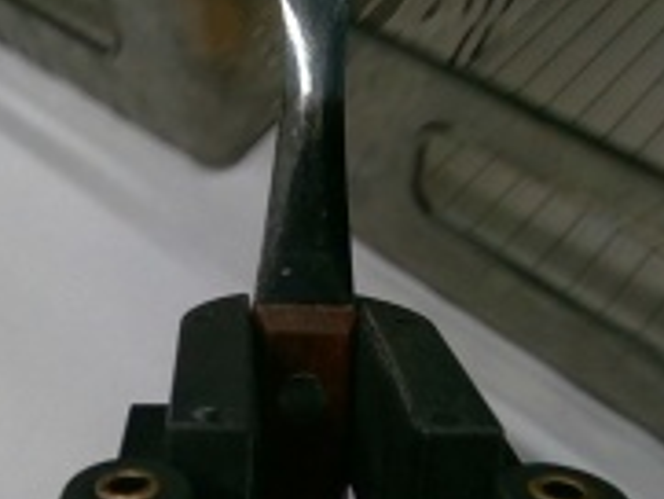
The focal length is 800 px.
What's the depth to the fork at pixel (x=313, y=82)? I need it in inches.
Approximately 4 inches
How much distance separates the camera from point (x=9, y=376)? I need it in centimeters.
Approximately 21 centimeters
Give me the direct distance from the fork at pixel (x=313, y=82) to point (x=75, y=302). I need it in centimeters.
Approximately 14 centimeters
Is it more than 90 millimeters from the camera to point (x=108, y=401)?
Yes
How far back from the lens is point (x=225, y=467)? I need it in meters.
Approximately 0.07 meters
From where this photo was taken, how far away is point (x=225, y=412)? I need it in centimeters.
Approximately 7 centimeters
